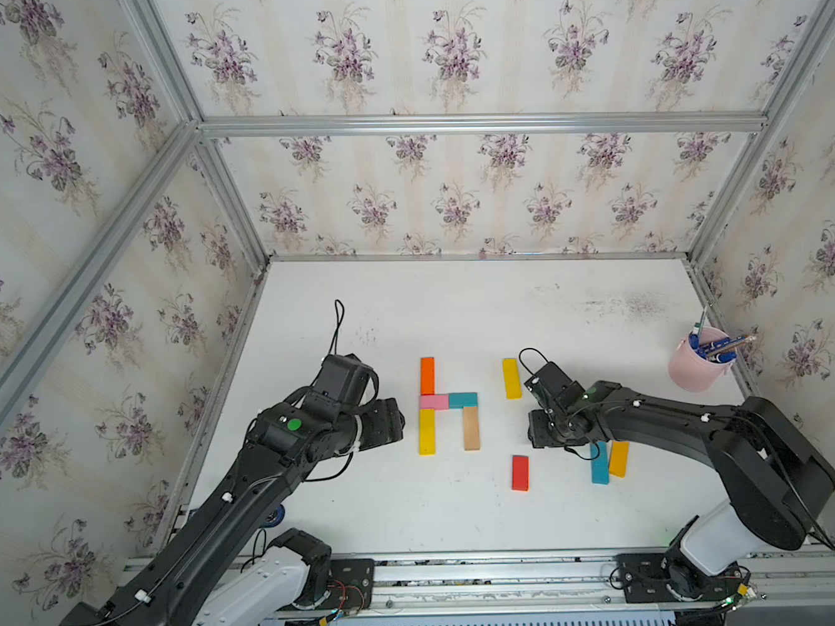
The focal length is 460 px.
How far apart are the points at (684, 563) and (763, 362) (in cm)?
56.7
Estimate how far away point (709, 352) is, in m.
0.940
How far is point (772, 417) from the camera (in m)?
0.484
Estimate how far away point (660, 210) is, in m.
1.175
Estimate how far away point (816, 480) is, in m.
0.468
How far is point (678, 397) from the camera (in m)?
0.983
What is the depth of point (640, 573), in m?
0.753
